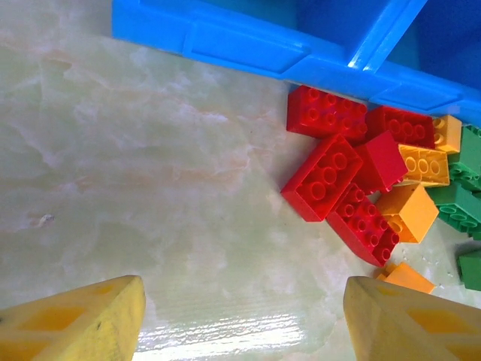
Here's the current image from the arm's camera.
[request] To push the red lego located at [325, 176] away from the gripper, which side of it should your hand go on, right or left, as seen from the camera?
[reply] left
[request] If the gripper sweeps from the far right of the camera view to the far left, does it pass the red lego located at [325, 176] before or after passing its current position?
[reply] before
